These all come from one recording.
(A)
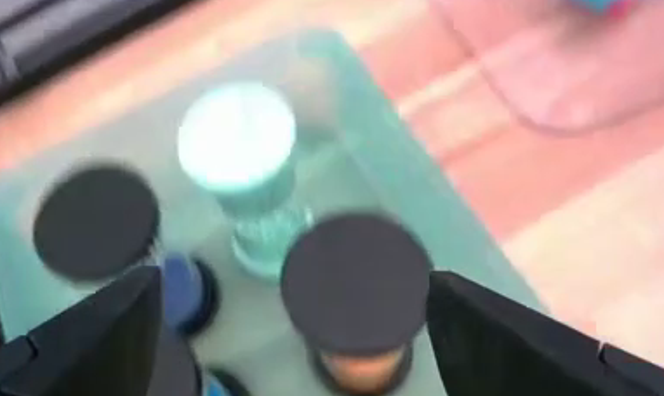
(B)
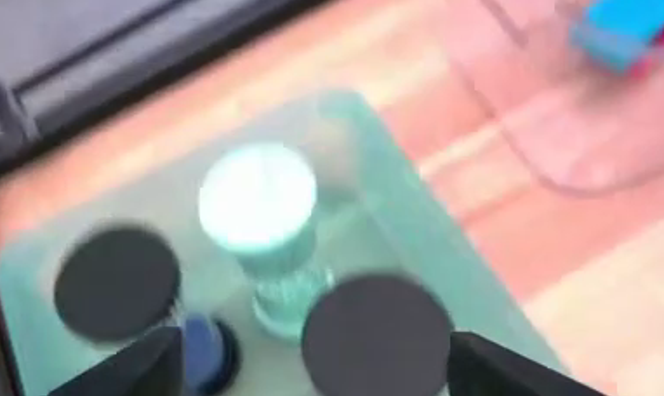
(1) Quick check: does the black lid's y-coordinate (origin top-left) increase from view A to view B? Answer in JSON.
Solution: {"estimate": "yes"}
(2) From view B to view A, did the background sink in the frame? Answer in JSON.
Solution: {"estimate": "no"}
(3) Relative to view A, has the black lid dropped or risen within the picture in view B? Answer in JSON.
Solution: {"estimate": "dropped"}
